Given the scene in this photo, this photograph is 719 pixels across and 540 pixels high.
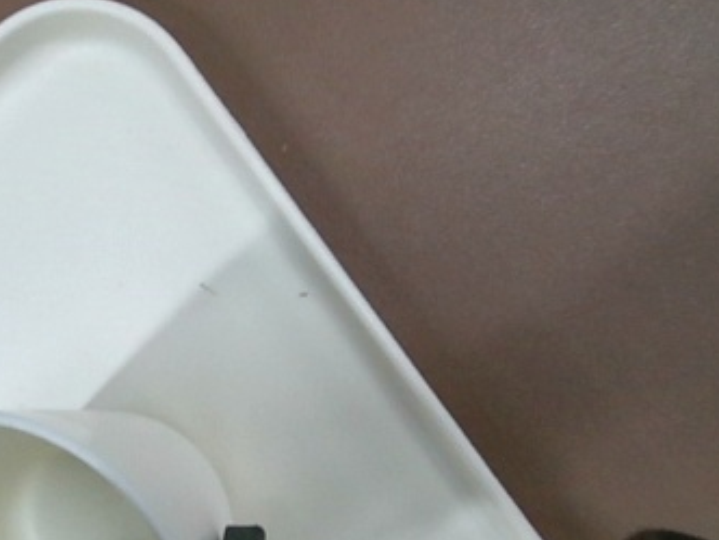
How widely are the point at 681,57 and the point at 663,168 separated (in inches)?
0.97

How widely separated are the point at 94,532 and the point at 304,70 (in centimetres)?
11.9

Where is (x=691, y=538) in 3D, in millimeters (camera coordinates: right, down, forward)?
(73, 60, 194)

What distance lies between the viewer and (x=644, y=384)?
0.195m

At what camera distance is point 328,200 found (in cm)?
20.1

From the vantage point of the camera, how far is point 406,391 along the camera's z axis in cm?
19.5

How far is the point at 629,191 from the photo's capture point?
19.4cm

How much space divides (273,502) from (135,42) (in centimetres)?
11.5

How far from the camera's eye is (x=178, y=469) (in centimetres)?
16.9

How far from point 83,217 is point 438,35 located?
3.76 inches

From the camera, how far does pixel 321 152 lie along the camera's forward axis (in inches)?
7.89

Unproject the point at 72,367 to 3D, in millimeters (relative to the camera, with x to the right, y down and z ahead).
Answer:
(-71, 24, 202)

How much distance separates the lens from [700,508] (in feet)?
0.638

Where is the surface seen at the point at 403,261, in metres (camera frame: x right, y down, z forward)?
(0.010, -0.002, 0.199)

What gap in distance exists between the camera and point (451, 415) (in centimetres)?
19.9

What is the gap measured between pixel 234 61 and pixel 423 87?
0.046m

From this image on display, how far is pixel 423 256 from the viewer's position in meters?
0.199

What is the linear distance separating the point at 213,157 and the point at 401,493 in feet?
0.295
